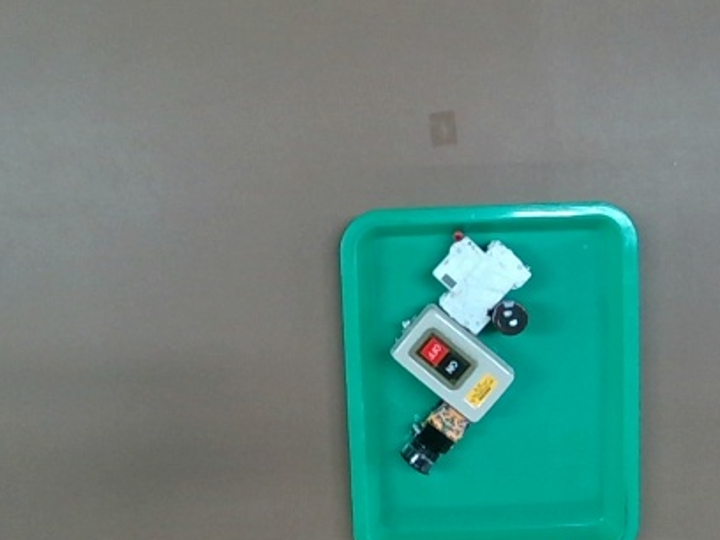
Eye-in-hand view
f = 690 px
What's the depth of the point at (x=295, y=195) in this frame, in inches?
Close to 25.0 in.

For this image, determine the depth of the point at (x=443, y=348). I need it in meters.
I'd estimate 0.580 m.

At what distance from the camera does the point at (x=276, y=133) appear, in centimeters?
63.4 cm from the camera.

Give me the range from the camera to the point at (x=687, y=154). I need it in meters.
The camera is 0.607 m from the point at (x=687, y=154).

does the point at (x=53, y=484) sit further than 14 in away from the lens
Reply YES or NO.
YES.

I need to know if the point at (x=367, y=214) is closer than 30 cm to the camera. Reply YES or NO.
NO.

